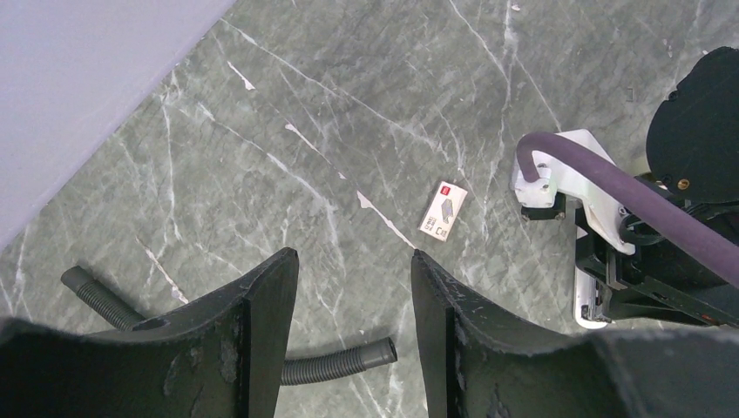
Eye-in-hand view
- Measured only along the gripper's pointing direction, how far away from the fingertips is the small white staple box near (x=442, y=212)?
- roughly 15.2 centimeters
- The small white staple box sits on which side of the fingers, left or right?
- right
